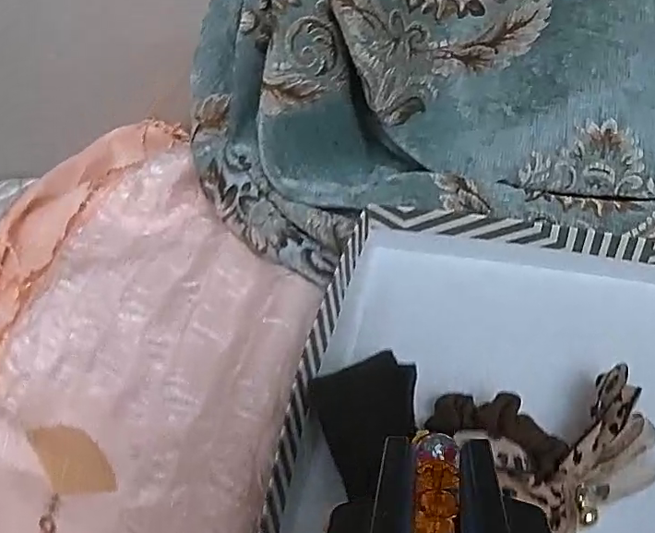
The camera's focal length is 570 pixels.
the spot at pixel (589, 333) range from camera (cm):
30.6
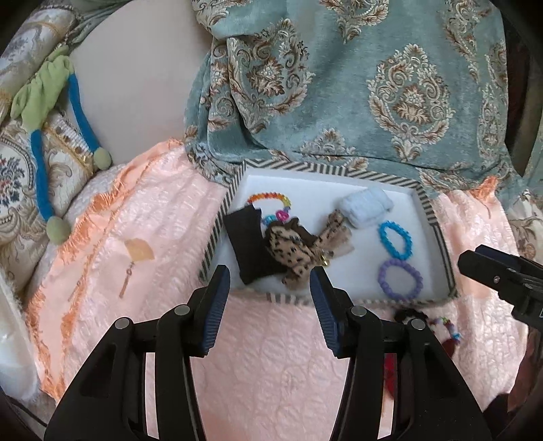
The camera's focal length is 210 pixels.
the spot at pixel (108, 125) range from camera (cm):
43.7
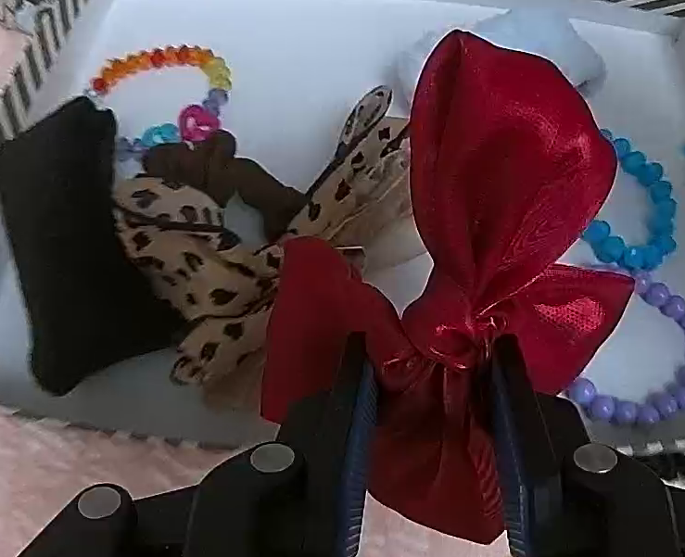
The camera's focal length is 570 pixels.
the spot at pixel (494, 330) range from camera (cm):
11.1
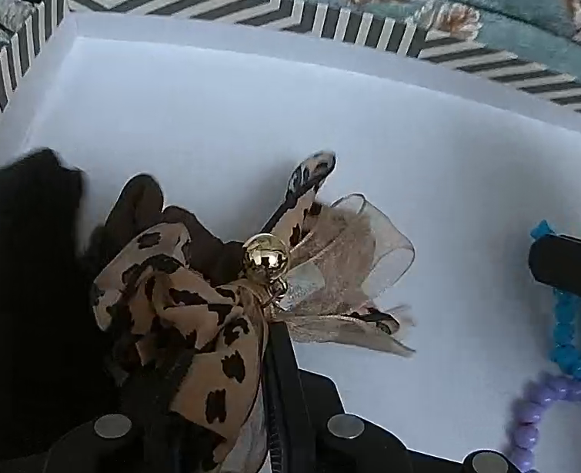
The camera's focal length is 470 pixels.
the spot at pixel (322, 434) range from camera (cm):
7.6
